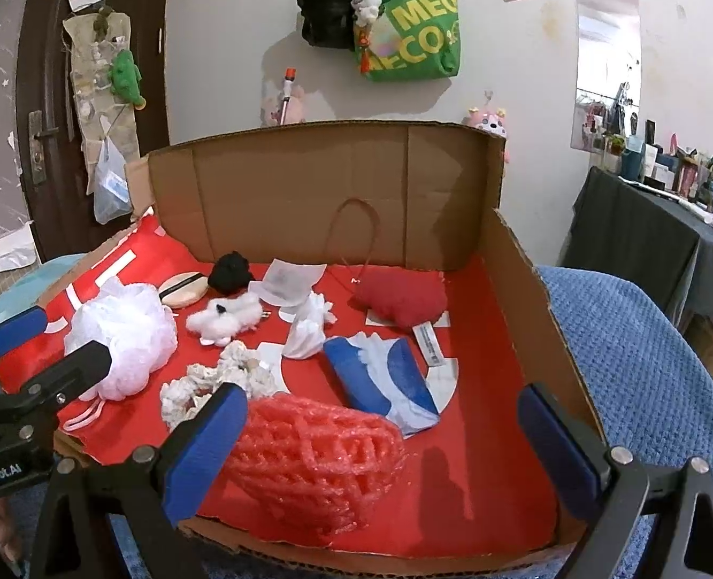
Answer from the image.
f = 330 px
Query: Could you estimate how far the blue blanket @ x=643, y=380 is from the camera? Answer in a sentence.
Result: The distance from the camera to the blue blanket @ x=643, y=380 is 16.5 centimeters.
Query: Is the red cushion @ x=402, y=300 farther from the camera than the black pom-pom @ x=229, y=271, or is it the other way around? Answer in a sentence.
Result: Comparing the red cushion @ x=402, y=300 with the black pom-pom @ x=229, y=271, the object at greater depth is the black pom-pom.
